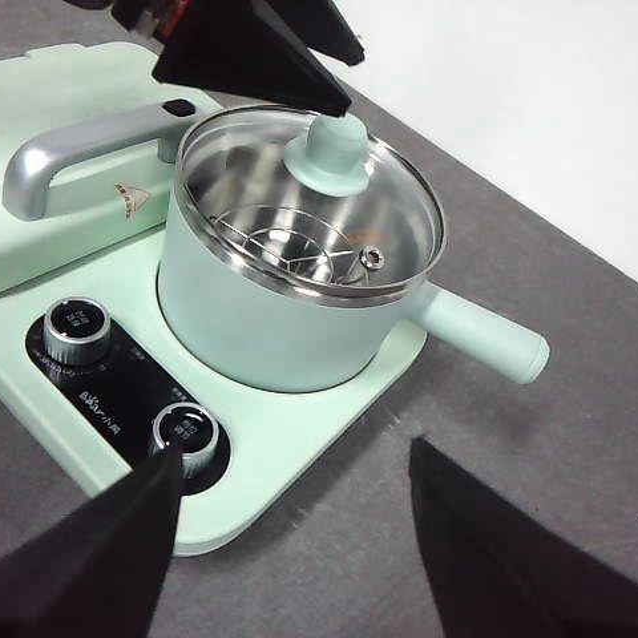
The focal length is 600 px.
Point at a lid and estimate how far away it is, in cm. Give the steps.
Pixel: (294, 196)
Edges: (176, 189), (443, 224)
Size in the image = √((443 - 176)² + (224 - 189)²) = 269 px
Actual size ≈ 15.4 cm
Depth = focal length × actual size / size in the image = 600 × 15.4 / 269 = 34.3 cm
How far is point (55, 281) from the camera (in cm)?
35.3
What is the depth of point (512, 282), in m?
0.586
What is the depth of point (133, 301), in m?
0.362
